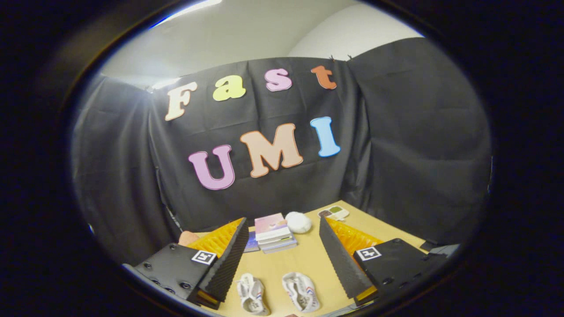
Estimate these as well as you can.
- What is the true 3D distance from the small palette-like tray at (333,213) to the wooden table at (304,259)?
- 370 millimeters
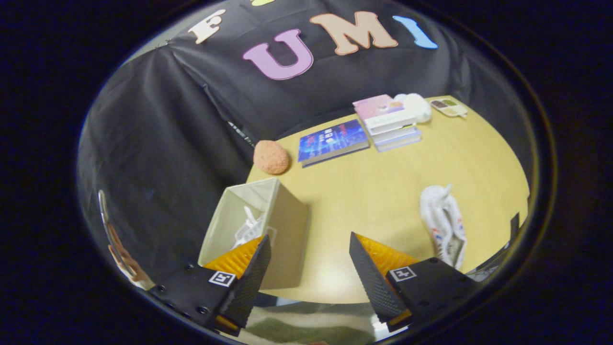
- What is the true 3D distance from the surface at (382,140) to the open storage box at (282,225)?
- 407 millimeters
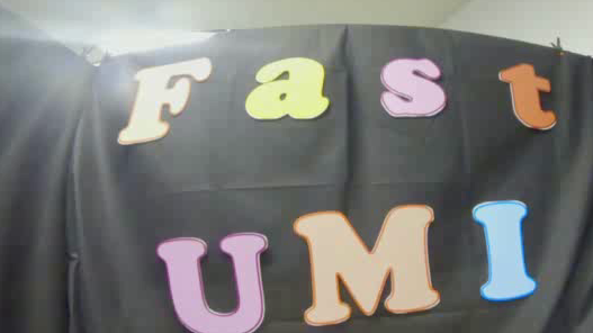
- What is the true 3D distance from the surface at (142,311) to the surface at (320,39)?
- 1067 millimeters
